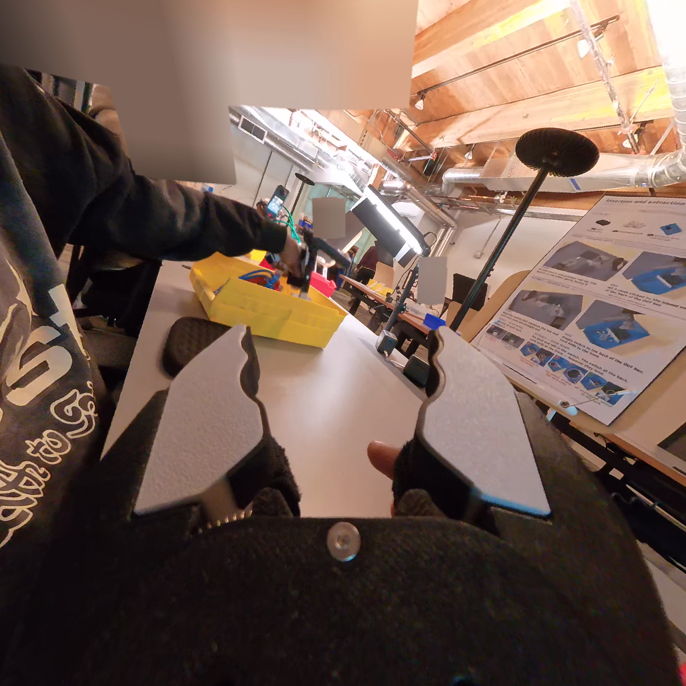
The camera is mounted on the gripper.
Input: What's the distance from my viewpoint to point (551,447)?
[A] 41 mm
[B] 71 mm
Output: B
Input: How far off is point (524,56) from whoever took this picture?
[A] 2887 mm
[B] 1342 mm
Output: A
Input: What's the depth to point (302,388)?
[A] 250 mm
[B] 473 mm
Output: B
